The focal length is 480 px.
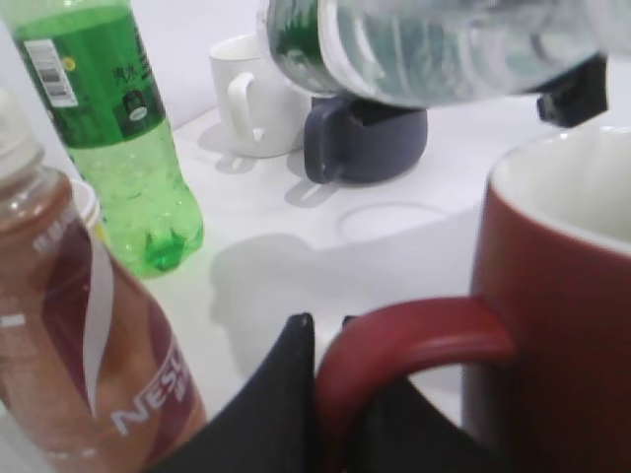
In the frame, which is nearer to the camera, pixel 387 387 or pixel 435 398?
pixel 387 387

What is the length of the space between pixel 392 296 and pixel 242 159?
0.215 meters

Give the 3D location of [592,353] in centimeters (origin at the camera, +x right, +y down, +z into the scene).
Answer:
(3.7, 1.8, 6.6)

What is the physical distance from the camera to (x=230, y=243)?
32.4cm

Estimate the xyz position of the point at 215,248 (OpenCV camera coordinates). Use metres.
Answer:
(-0.067, 0.019, 0.322)

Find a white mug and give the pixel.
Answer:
(251, 94)

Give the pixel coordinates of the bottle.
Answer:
[434,44]

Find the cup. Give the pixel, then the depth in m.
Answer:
[557, 297], 0.068 m

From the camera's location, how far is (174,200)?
0.297m

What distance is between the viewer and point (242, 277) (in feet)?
0.964

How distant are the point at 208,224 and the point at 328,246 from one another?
95mm

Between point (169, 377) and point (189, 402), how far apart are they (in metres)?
0.020

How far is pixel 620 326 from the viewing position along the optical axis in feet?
0.204

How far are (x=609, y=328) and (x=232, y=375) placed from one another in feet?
0.649

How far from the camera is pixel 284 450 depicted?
65 mm

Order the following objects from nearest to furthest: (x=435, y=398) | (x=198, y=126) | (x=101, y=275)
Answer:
(x=101, y=275) < (x=435, y=398) < (x=198, y=126)

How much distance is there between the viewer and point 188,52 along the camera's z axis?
501mm

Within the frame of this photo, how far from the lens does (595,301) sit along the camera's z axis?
0.064 metres

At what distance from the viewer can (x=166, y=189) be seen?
0.290 m

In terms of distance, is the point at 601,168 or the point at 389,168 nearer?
the point at 601,168
